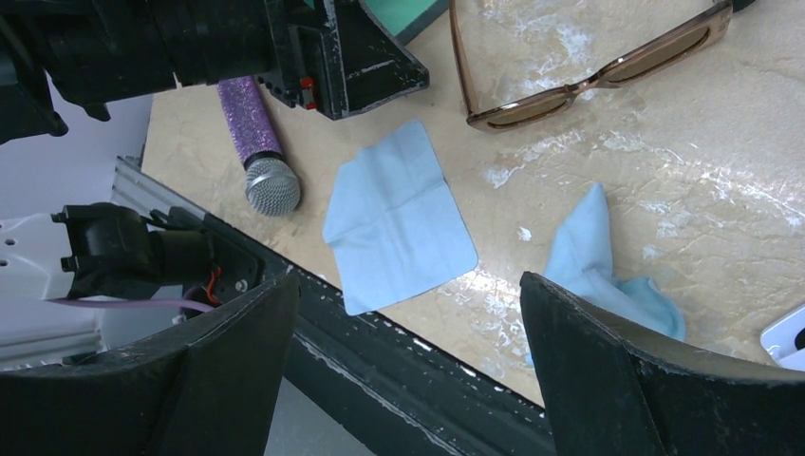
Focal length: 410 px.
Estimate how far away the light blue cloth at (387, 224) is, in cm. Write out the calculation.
Actual size ≈ 13.7 cm
Opposite edges: (357, 153), (417, 295)
Size in the image = sqrt((417 - 357)^2 + (295 - 153)^2) = 154 px
Depth = focal length * actual size / size in the image = 410 * 13.7 / 154 = 36.5 cm
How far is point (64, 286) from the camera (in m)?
0.35
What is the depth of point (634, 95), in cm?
25.1
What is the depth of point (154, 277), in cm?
41.0
